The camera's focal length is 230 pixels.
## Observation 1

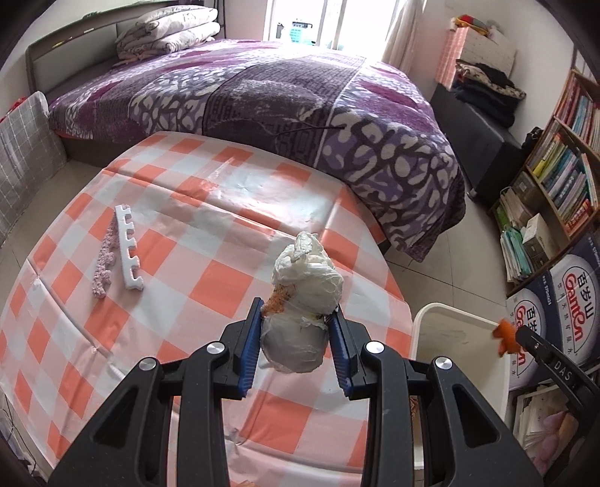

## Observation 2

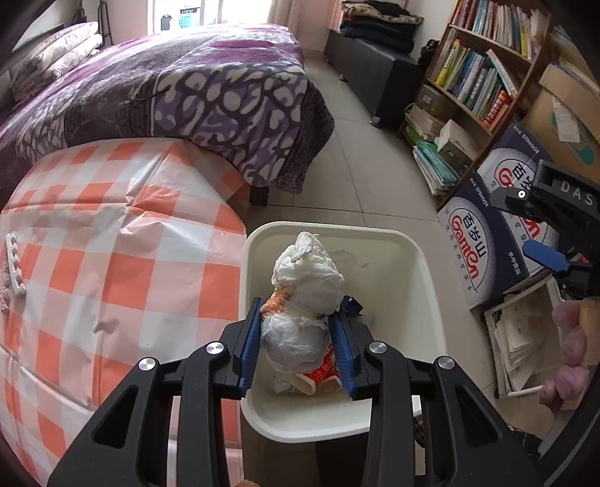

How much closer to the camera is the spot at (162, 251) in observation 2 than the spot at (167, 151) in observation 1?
16 cm
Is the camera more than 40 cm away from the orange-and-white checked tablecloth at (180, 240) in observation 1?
No
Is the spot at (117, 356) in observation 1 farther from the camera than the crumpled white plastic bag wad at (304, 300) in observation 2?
Yes
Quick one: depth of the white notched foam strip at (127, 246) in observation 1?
~23 cm
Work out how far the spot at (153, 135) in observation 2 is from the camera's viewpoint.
~33 cm
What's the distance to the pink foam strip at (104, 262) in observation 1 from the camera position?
~22 cm
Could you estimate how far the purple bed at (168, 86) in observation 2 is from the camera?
~29 cm
